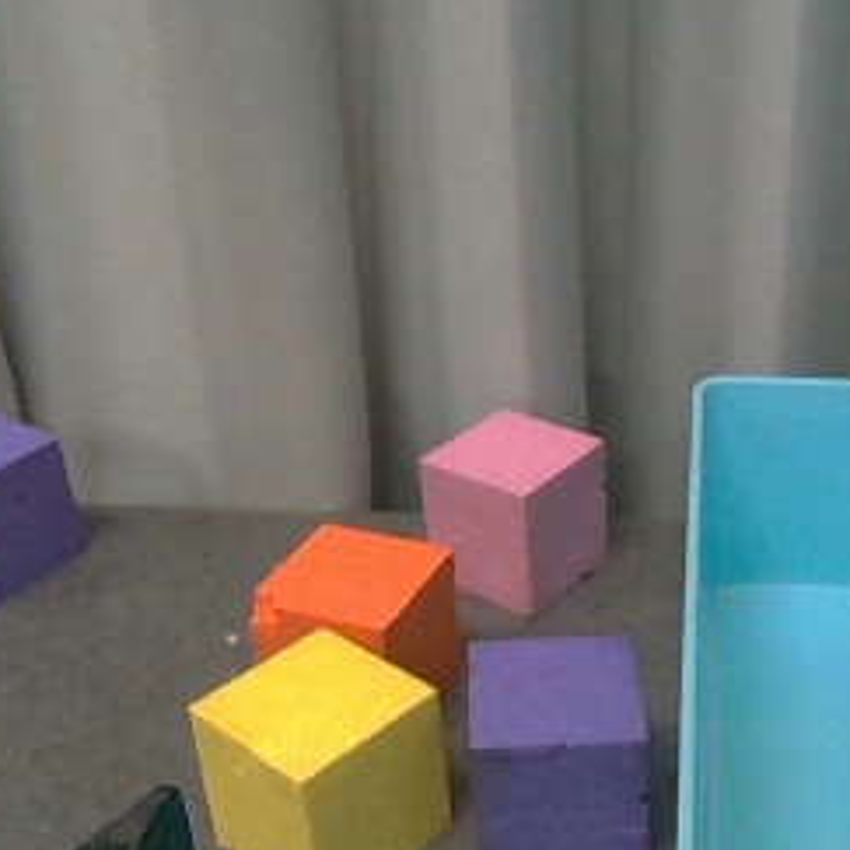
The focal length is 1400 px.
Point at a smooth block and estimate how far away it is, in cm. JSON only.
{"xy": [519, 487], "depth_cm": 58.9}
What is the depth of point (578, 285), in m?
0.653
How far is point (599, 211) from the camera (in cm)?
65.6
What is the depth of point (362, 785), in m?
0.443
